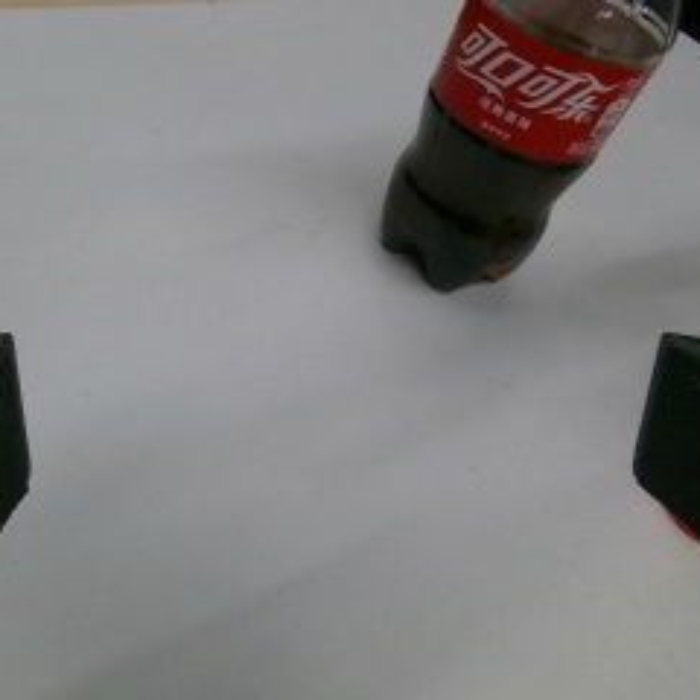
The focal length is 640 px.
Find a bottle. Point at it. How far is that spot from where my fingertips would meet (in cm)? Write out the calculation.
Where the fingertips would meet: pixel (345, 361), depth: about 11.2 cm
Bottle: pixel (549, 65), depth: about 17.9 cm
Ahead = object depth - fingertip depth = 17.9 - 11.2 = 6.7 cm
Right of the fingertips: about 6.4 cm
Down from the fingertips: about -8.3 cm
Distance = sqrt(ahead^2 + right^2 + down^2) = sqrt(6.7^2 + 6.4^2 + (-8.3)^2) = 12.4 cm
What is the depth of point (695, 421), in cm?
8.5
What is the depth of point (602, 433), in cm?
22.2
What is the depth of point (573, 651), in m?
0.172
